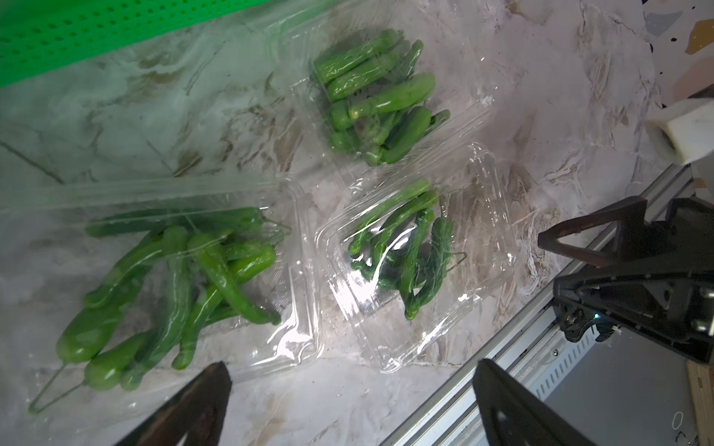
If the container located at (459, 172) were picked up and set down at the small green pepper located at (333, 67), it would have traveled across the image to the left.
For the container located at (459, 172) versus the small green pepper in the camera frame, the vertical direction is down.
